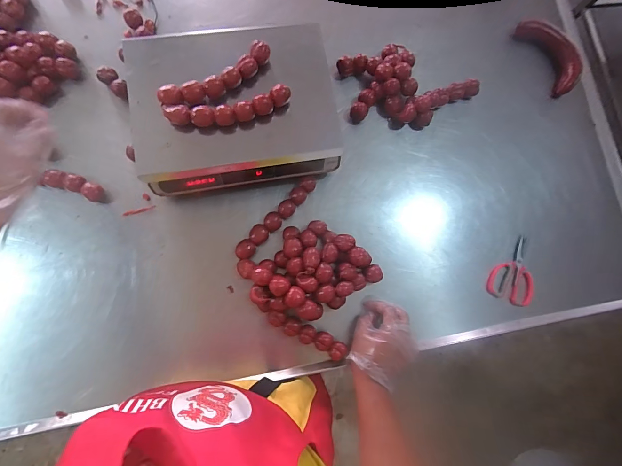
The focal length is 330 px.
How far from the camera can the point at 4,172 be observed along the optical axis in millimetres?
387

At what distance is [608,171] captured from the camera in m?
0.72

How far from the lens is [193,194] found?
625 millimetres

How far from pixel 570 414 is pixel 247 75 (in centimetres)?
158.5

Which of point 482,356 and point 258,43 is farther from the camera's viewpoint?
point 482,356

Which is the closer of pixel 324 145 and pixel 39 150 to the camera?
pixel 39 150

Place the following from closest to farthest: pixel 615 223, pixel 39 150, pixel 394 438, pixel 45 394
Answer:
pixel 39 150
pixel 394 438
pixel 45 394
pixel 615 223

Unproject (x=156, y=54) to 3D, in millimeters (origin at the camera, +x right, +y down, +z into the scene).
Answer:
(-263, -304, 555)

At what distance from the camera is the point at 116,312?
1.936ft

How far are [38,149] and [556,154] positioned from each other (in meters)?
0.90

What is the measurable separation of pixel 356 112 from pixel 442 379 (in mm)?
1231

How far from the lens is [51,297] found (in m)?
0.58

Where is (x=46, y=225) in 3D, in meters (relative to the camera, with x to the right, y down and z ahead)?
(-0.482, -0.013, 0.594)

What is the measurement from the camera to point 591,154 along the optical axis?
705 mm

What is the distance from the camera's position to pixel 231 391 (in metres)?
0.41

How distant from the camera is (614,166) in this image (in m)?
0.72

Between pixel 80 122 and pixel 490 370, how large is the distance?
5.325ft

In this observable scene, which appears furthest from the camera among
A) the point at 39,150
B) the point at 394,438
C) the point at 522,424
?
the point at 522,424

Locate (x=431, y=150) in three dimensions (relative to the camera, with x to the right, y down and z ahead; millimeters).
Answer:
(259, -177, 700)

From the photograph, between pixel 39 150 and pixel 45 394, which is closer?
pixel 39 150

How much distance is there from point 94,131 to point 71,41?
205 mm

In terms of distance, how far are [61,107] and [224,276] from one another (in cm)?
46.1

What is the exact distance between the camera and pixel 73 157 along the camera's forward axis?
2.052ft
